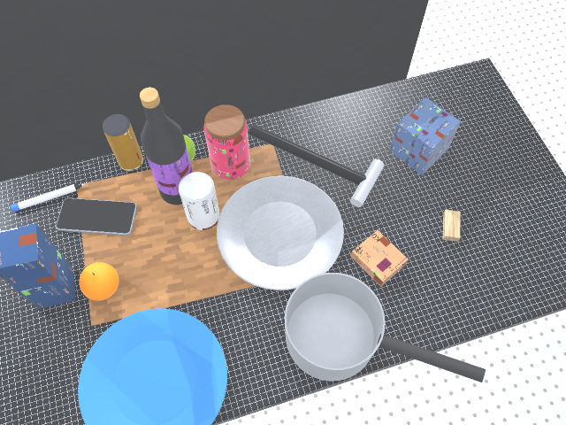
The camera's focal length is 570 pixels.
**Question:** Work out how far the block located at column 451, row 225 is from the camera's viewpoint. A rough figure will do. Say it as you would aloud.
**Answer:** One hundred fourteen centimetres

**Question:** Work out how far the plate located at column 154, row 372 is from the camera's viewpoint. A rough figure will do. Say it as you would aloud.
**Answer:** One hundred two centimetres

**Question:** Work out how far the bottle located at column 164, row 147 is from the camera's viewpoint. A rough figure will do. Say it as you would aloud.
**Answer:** One hundred one centimetres

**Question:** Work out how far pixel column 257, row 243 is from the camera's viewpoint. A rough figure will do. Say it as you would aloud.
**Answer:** One hundred thirteen centimetres

